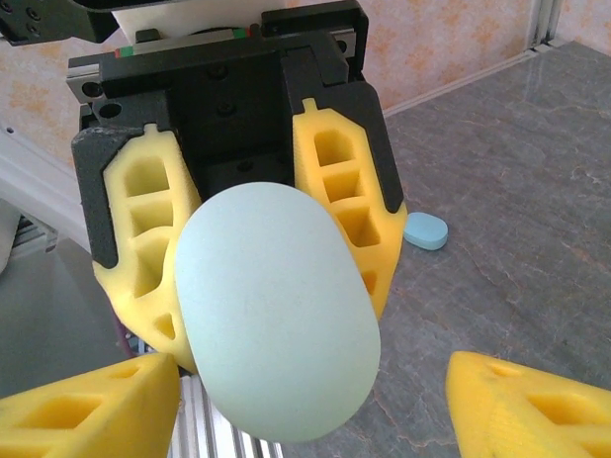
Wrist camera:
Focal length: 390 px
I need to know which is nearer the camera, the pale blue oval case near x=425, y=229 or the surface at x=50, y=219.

surface at x=50, y=219

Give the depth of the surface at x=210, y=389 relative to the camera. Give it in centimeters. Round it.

8

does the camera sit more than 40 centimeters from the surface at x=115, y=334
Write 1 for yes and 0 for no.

1

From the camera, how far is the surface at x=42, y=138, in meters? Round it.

0.61

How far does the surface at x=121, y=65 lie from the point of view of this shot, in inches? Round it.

5

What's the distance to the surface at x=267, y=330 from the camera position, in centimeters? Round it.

8

